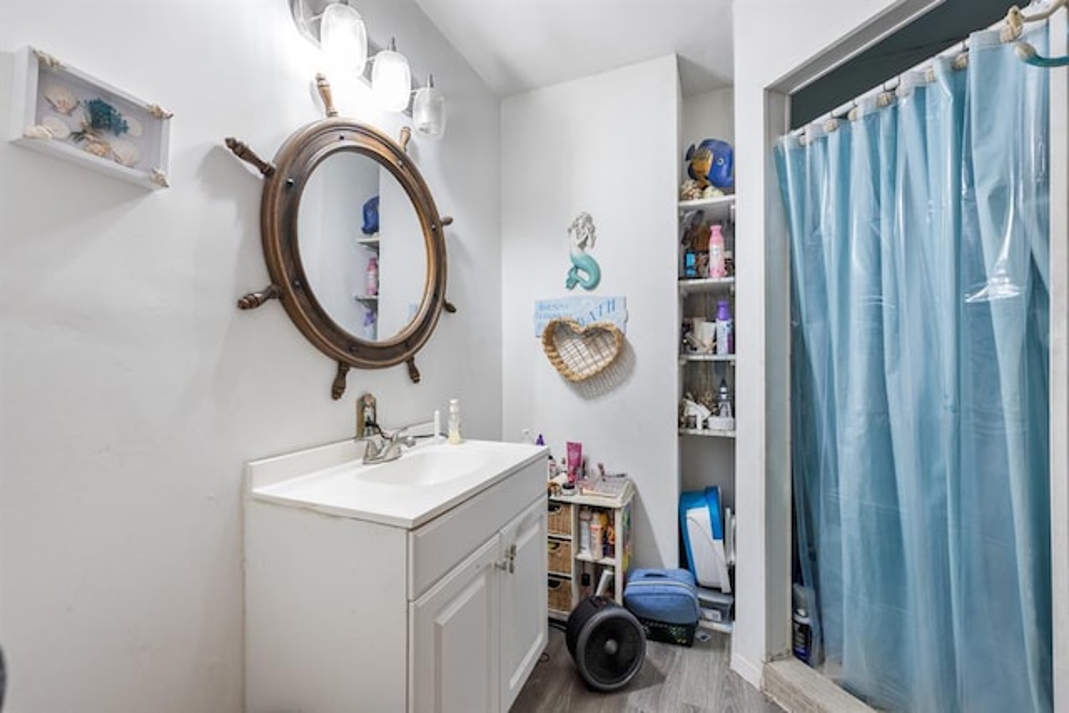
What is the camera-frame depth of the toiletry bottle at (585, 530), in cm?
202.9
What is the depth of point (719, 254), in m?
2.051
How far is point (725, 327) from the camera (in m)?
2.080
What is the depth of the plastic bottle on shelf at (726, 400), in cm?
211.7
